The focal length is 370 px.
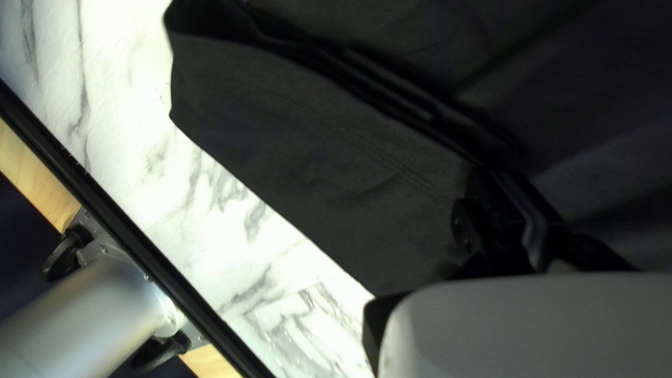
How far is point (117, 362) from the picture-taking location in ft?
1.178

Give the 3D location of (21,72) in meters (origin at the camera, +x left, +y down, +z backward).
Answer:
(0.245, -0.098, -0.298)

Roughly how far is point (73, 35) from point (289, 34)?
0.169 meters

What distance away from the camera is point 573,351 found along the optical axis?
6.8 centimetres

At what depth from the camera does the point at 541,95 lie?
0.148 meters

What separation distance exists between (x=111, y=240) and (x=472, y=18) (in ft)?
1.230

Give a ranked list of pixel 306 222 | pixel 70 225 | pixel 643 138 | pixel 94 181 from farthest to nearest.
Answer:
pixel 70 225
pixel 94 181
pixel 306 222
pixel 643 138

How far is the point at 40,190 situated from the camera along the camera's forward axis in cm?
40.8

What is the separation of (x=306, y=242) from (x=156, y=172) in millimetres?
129

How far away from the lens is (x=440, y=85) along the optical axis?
164 mm

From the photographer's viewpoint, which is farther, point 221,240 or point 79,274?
point 79,274

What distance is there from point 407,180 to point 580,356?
0.120 m

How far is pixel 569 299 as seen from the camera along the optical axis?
0.256ft

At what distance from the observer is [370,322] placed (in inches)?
4.01

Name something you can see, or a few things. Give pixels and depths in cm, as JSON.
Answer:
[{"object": "dark cloth", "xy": [315, 158], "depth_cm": 20.3}]

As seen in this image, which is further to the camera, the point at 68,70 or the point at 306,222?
the point at 68,70

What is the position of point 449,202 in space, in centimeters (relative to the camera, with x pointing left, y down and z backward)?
(-5.1, 0.1, -17.6)

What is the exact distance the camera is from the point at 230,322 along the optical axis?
1.173 ft
